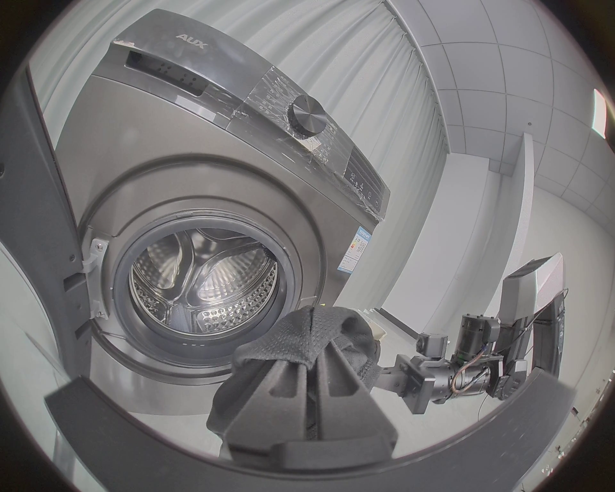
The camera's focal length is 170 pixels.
> How far is it from pixel (217, 350) over to pixel (237, 196) in inches? Just the number.
13.1
> Please tell me the depth of pixel (295, 125) as seen from the camera. Report lengths in inches. Just the number.
7.5
> Between pixel (237, 196) and pixel (390, 358), which is further from where the shot was taken?
pixel (390, 358)
> Of pixel (217, 350) and pixel (217, 177), which lies nearer to the camera?
pixel (217, 177)
> Distance of pixel (367, 287) from the lens in inches? Just the number.
68.7
> What's the as-the-crow-flies distance from pixel (217, 177) to pixel (295, 125) in inches? Just the number.
4.8
> Work out how far pixel (437, 232) is from the camera's viewpoint. Report lengths in inches. Just the number.
77.3
